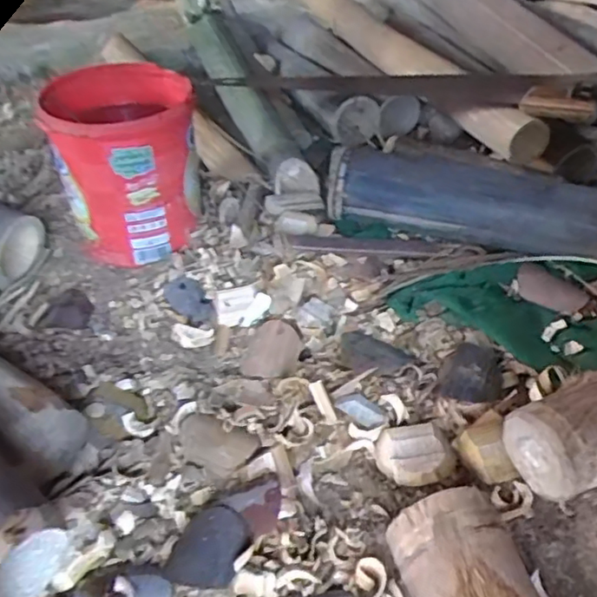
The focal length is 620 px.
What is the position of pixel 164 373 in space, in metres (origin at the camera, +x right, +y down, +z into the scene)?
(-0.112, 0.063, 0.518)

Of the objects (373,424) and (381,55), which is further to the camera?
(381,55)

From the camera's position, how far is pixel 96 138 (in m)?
0.52

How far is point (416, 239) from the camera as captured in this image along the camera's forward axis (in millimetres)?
616

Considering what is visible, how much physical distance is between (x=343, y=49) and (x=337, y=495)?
65.9 cm

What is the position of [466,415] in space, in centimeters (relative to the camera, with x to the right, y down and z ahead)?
(13.0, 9.1, 48.2)

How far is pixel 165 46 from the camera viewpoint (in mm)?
939

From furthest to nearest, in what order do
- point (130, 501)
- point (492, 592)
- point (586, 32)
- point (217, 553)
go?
point (586, 32)
point (130, 501)
point (217, 553)
point (492, 592)

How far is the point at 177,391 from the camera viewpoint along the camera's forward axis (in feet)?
1.64

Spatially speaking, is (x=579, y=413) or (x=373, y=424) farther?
(x=373, y=424)

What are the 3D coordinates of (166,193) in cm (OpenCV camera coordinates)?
(-12.4, -9.8, 58.1)

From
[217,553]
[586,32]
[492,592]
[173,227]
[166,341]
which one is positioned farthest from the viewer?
[586,32]

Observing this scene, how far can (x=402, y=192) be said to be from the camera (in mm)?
587

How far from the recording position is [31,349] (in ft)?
1.72

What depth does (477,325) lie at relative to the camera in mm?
528

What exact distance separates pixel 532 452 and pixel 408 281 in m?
0.20

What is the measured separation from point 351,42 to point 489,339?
1.801 ft

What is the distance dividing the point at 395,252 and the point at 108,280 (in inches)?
11.04

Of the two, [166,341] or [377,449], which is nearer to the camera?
[377,449]

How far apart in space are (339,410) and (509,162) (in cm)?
34.3

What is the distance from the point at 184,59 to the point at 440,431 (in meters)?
0.72

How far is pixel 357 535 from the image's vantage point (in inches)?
16.39

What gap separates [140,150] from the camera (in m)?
0.54
